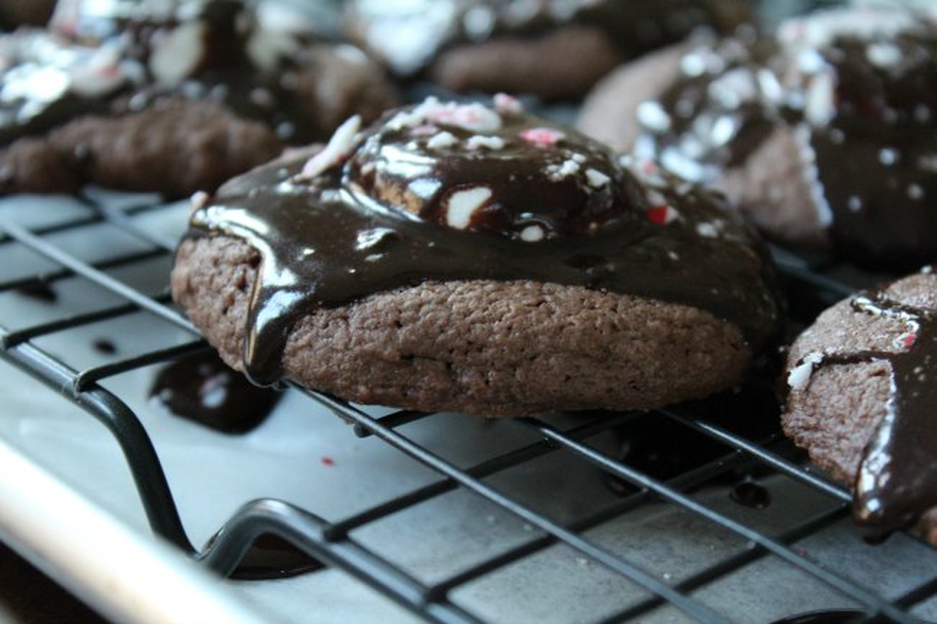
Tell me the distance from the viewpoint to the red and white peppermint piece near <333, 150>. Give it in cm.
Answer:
21.5 cm
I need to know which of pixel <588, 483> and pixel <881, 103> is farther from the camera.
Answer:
pixel <881, 103>
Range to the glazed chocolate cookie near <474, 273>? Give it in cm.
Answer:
20.0 cm
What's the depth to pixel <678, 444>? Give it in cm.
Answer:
21.8 cm
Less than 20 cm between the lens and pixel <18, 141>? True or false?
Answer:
false
